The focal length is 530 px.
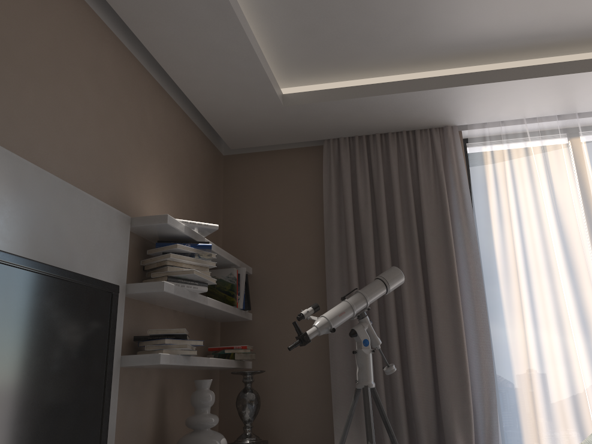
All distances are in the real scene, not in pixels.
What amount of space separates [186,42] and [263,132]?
1.10m

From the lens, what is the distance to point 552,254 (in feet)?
10.9

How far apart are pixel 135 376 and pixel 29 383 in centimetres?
97

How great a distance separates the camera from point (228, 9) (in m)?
2.56

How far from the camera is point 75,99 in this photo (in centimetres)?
239

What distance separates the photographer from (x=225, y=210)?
404 cm

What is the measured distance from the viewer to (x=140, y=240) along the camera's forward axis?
2820 millimetres

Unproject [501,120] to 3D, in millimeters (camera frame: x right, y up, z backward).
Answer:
(1471, 730, -3638)

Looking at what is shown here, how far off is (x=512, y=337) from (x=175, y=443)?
2.11 metres

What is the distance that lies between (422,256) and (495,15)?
158cm

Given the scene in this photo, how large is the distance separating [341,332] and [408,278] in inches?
22.5

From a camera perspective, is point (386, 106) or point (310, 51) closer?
point (310, 51)

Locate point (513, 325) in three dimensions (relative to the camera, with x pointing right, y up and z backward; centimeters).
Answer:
(139, -67, -327)

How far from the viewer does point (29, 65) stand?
2122 mm

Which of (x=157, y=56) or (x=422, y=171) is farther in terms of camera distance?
(x=422, y=171)

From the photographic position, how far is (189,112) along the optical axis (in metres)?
3.59

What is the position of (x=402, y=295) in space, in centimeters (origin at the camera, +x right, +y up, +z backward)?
(70, -48, -339)

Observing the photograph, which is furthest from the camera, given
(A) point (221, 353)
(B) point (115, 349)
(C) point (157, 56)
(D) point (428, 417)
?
(A) point (221, 353)

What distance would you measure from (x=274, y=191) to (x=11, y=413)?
2577mm

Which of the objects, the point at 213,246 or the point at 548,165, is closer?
the point at 213,246

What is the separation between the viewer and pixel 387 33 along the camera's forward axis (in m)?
3.00

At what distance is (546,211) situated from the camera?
3397mm

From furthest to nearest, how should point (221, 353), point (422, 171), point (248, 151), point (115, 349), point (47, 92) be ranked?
1. point (248, 151)
2. point (422, 171)
3. point (221, 353)
4. point (115, 349)
5. point (47, 92)
